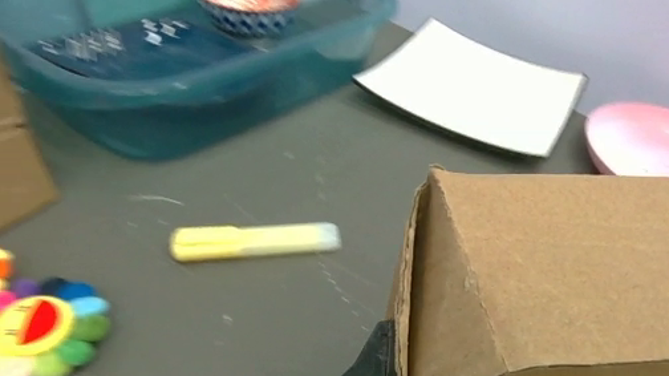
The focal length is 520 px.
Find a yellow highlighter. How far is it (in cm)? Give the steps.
Pixel: (207, 242)
Edges: (170, 245), (339, 237)
Size in pixels = sqrt((339 - 170)^2 + (245 - 237)^2) = 169 px
Actual size: about 12.1 cm
Distance from the camera = focal length * actual size / size in pixels = 520 * 12.1 / 169 = 37.2 cm
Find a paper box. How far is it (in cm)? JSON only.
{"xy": [15, 182], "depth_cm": 35.5}
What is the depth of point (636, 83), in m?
0.62
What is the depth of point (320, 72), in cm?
51.5
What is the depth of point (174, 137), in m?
0.42
